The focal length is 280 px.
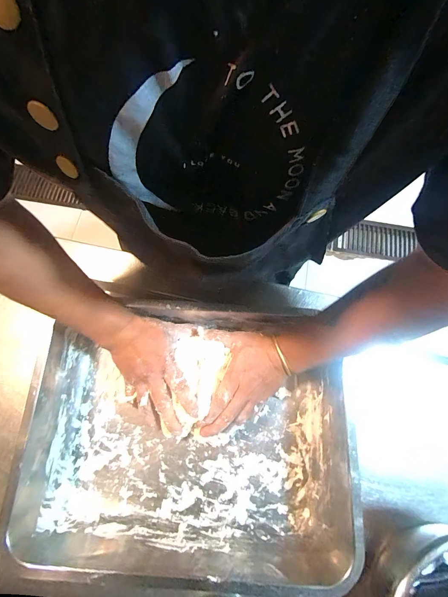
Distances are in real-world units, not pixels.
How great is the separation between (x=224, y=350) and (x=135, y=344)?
13.4 centimetres

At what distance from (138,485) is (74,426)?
0.137 meters

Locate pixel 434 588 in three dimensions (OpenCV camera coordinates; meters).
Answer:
(0.276, 0.381, 0.381)

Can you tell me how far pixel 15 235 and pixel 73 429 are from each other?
31.9 cm

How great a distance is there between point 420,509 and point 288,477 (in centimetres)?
20.1

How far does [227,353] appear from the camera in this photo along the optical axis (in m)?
0.434

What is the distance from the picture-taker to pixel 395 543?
41.9cm

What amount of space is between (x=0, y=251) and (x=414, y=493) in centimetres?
65.2

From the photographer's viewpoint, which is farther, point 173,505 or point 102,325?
point 173,505

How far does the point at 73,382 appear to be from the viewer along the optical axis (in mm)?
454

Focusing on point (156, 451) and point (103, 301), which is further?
point (156, 451)

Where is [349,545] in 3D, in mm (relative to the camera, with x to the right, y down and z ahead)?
(155, 306, 356)

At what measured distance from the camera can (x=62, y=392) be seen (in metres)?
0.439

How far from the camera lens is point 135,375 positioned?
396 millimetres

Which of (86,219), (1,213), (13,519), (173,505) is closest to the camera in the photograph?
(1,213)

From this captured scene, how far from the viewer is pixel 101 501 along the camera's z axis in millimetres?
428

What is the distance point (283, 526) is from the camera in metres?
0.422

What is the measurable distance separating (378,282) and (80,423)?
0.480 meters

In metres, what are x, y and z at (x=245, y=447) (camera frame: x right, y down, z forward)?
(0.034, 0.239, 0.454)

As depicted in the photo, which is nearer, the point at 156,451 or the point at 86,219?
the point at 156,451

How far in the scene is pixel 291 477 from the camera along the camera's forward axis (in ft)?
1.454

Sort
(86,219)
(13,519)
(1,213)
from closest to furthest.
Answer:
(1,213) < (13,519) < (86,219)

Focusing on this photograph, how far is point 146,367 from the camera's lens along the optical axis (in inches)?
15.35
